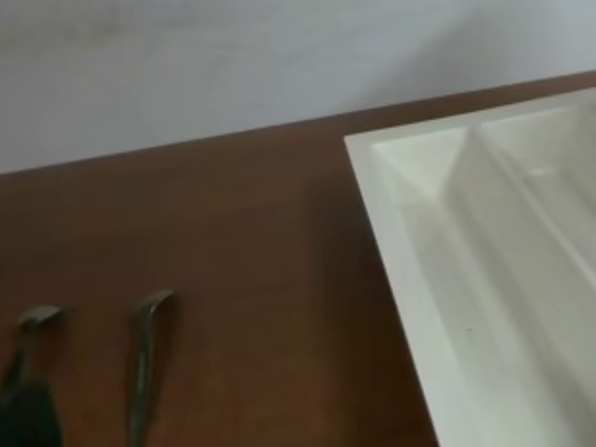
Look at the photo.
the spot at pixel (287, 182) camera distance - 20.0 in
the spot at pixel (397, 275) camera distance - 12.4 in
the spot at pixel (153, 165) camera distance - 22.9 in
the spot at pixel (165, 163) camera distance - 22.9 in
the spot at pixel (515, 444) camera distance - 10.8 in
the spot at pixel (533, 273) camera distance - 13.3 in
